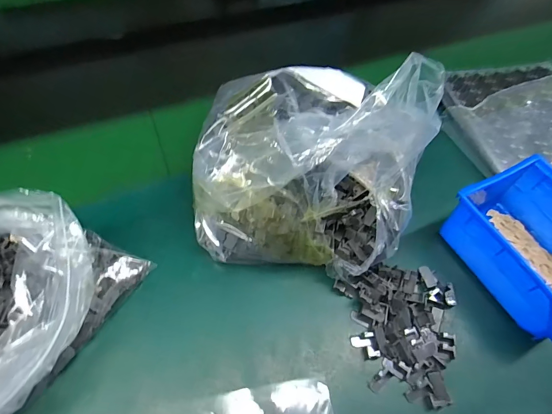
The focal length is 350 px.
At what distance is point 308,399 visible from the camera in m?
0.289

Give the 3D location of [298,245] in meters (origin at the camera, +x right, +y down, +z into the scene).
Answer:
(0.020, 0.034, 0.309)

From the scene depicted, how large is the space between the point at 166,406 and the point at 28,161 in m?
0.338

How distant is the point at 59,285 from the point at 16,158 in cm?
25.4

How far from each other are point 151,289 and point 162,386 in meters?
0.085

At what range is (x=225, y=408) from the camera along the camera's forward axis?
285mm

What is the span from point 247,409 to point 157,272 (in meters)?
0.148

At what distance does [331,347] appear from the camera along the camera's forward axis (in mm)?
312

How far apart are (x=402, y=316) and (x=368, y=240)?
77mm

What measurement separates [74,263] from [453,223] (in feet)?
1.121

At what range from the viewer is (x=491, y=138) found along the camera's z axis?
427 mm

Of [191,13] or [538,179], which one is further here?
[191,13]

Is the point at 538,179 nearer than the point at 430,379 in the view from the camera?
No

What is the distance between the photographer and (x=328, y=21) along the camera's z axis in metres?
0.674

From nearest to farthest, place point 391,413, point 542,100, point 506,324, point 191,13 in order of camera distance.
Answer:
point 391,413 → point 506,324 → point 542,100 → point 191,13

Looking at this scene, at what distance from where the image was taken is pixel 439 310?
0.327m

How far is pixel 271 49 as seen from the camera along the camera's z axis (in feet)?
2.139

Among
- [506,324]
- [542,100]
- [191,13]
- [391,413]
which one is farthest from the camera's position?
[191,13]

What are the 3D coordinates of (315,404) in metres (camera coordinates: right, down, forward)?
(0.032, 0.162, 0.287)

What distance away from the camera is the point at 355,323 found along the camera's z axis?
0.322 metres

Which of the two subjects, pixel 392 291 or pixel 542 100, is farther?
pixel 542 100

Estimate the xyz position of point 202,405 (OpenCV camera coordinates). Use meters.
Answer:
(-0.061, 0.164, 0.287)

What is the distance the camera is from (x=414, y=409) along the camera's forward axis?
0.948 ft
